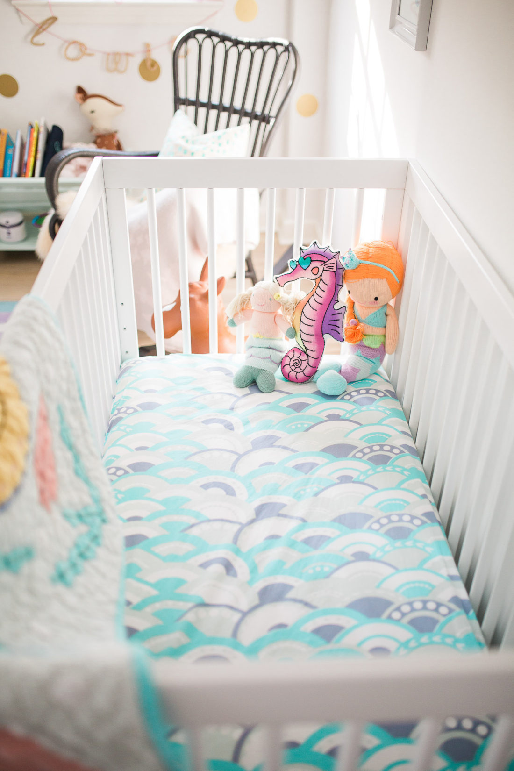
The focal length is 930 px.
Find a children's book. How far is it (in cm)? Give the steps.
Position in the image: (40, 147)
Edges: (37, 176), (44, 118)
Size in pixels = √((44 − 37)² + (176 − 118)²) = 58 px
Physical size ≈ 26.0 cm
Distance = focal length × physical size / size in pixels = 930 × 26.0 / 58 = 416.9 cm
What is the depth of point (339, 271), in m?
2.676
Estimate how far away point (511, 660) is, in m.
1.681
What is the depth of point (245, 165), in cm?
276.2
